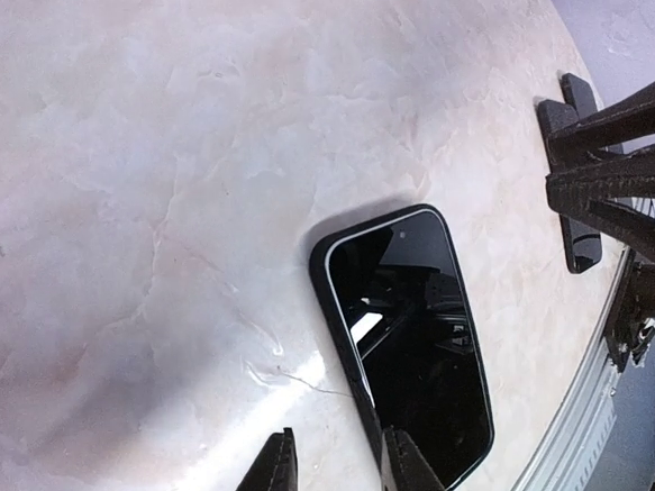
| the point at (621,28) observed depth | 36 centimeters |
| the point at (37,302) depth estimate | 11 centimeters |
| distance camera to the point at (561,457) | 26 centimeters |
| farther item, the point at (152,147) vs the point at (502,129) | the point at (502,129) |
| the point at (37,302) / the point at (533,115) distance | 34 centimeters |
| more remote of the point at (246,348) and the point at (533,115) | the point at (533,115) |
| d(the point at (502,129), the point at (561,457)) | 27 centimeters |
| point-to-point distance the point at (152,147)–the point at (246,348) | 8 centimeters |
